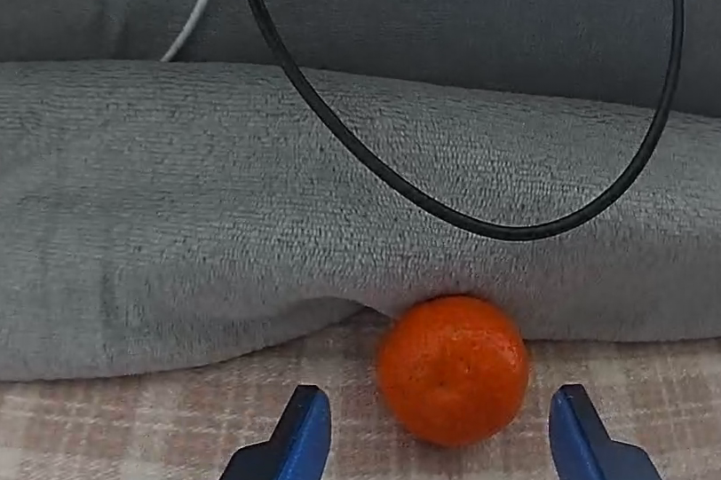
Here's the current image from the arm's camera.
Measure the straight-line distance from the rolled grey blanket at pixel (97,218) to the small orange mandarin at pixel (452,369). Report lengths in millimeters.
About 104 mm
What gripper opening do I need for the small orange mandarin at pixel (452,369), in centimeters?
About 4.0 cm
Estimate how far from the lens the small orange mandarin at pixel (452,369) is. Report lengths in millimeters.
About 136 mm
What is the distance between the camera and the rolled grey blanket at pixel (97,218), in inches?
About 5.0 in
